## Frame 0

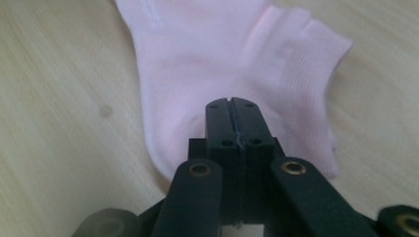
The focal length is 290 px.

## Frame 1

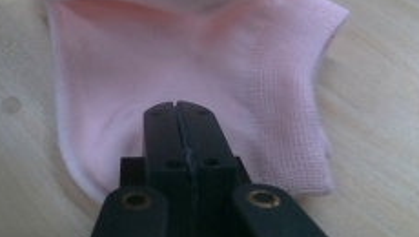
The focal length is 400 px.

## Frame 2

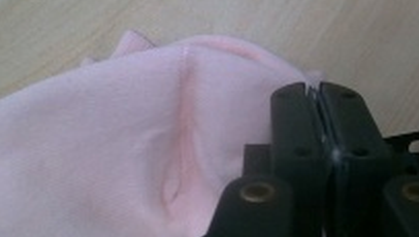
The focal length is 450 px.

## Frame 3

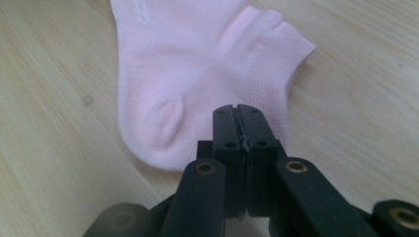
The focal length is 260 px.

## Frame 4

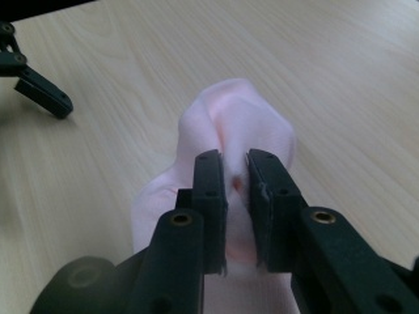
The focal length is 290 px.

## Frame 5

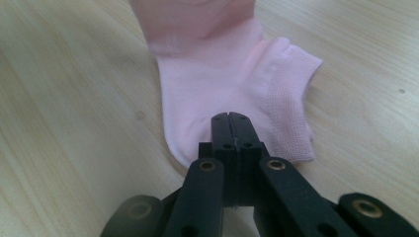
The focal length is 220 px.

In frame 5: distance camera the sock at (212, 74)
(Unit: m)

0.122

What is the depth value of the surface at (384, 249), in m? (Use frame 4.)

0.176

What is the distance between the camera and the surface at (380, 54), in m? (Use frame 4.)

0.278

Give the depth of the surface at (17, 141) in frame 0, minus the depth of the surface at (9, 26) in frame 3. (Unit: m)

-0.037

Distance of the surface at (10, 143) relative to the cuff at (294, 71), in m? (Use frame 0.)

0.118

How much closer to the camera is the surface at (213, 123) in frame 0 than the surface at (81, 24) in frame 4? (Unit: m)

0.210

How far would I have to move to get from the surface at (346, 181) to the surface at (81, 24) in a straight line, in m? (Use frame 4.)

0.293

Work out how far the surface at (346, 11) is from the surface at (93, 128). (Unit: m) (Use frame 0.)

0.147

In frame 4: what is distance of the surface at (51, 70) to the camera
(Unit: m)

0.256

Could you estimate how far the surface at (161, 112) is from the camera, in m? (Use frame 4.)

0.231

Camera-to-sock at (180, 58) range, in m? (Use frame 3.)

0.121

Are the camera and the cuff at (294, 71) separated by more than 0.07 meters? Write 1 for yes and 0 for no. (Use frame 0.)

1

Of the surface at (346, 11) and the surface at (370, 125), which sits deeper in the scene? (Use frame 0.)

surface at (346, 11)

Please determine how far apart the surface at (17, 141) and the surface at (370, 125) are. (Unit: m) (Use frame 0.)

0.152

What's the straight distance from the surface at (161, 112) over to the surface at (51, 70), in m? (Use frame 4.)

0.116

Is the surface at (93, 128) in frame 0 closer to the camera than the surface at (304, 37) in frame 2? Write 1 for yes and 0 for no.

1

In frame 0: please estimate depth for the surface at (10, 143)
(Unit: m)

0.119

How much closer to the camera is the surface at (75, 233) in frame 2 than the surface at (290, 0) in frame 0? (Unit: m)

0.043

